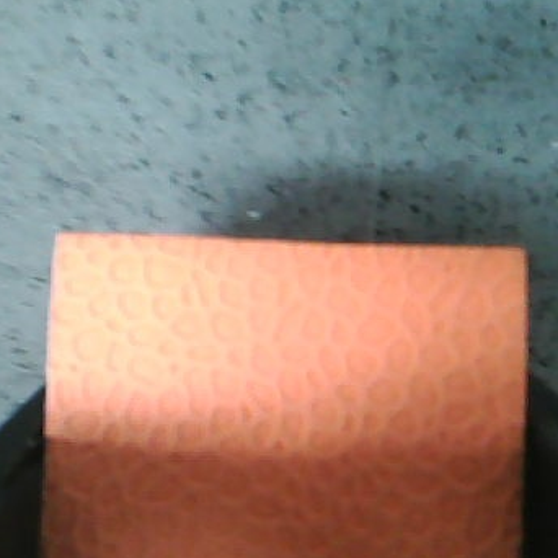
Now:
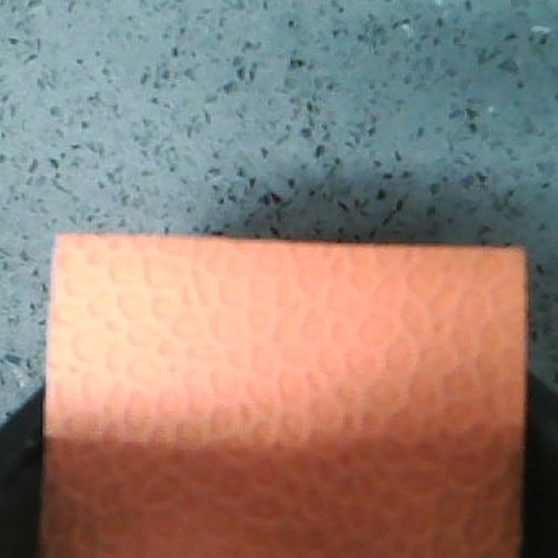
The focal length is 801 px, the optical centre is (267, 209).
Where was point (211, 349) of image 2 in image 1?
moved
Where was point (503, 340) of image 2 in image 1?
moved
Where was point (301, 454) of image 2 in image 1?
moved
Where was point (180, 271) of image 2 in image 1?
moved
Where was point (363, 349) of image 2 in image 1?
moved
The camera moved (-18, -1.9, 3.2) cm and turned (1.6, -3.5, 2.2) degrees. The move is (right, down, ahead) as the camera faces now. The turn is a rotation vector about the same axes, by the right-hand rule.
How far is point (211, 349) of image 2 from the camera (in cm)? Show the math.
Match in image 1: it moved, so can't triangulate
Depth by eye ~ 10.0 cm
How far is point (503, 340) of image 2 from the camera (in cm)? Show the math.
Match in image 1: it moved, so can't triangulate
Depth by eye ~ 10.3 cm
